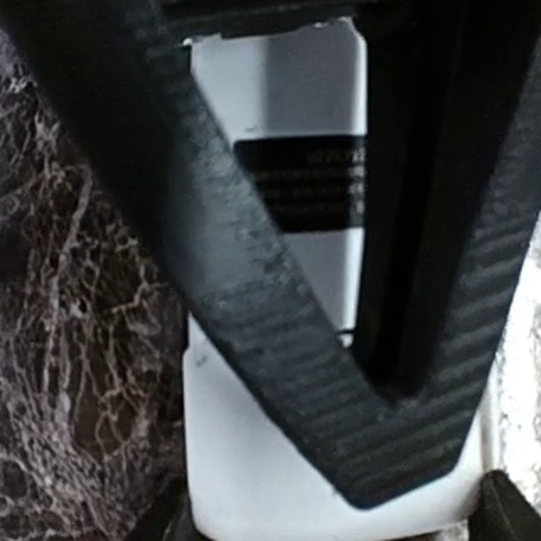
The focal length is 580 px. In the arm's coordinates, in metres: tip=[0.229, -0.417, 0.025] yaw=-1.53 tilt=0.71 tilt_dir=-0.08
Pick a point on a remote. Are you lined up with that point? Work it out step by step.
Remote: pixel (231, 464)
Where the gripper would land if lowered vertically: (340, 502)
Error right in the image: about -0.019 m
Error up in the image: about 0.009 m
Image right, in the arm's axes = (cos(yaw), sin(yaw)) = (cos(-1.53), sin(-1.53)) = (0.041, -0.999)
Image up, in the arm's axes = (-sin(yaw), cos(yaw)) = (0.999, 0.041)
Move = error right * image right + error up * image up = -0.019 * (0.041, -0.999) + 0.009 * (0.999, 0.041) = (0.008, 0.019) m
Target = tip + move = (0.229, -0.417) + (0.008, 0.019) = (0.237, -0.398) m
Length of the move = sqrt(0.008^2 + 0.019^2) = 0.021 m
Lined up (within 0.02 m)? 0.021 >= 0.02, so no
